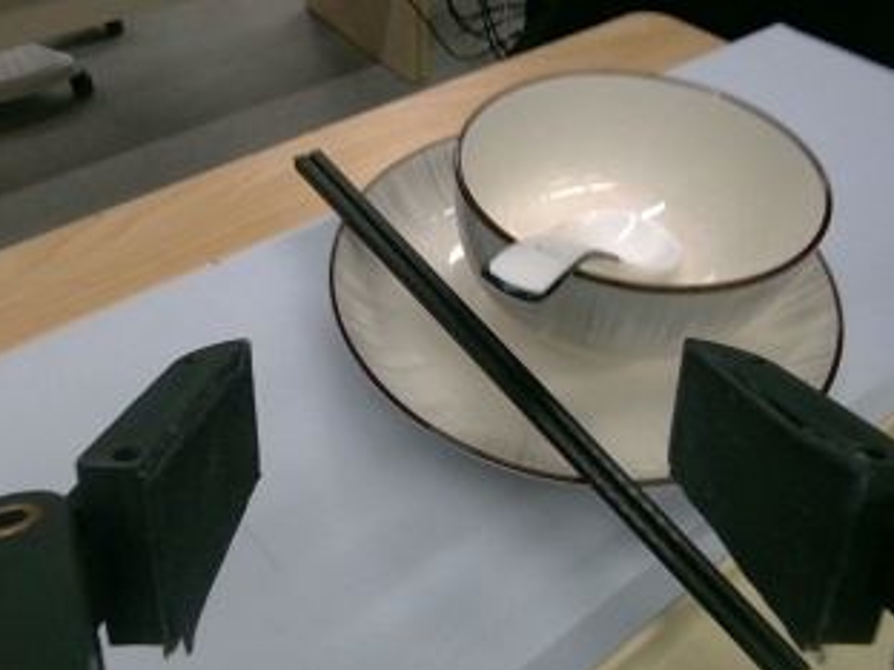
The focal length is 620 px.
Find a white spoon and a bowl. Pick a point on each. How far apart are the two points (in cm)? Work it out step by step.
White spoon: pixel (614, 236), depth: about 23.1 cm
Bowl: pixel (614, 156), depth: about 23.9 cm
Difference across the image: about 3.2 cm
Depth difference = 23.9 - 23.1 = 0.8 cm
Total distance = sqrt(difference across the image^2 + depth difference^2) = sqrt(3.2^2 + 0.8^2) = 3.3 cm
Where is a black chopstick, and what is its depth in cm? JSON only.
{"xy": [732, 605], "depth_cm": 14.4}
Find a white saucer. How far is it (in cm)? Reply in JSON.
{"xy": [614, 390], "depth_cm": 21.8}
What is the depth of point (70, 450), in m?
0.217
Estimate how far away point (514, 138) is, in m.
0.223
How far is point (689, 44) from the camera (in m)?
0.430
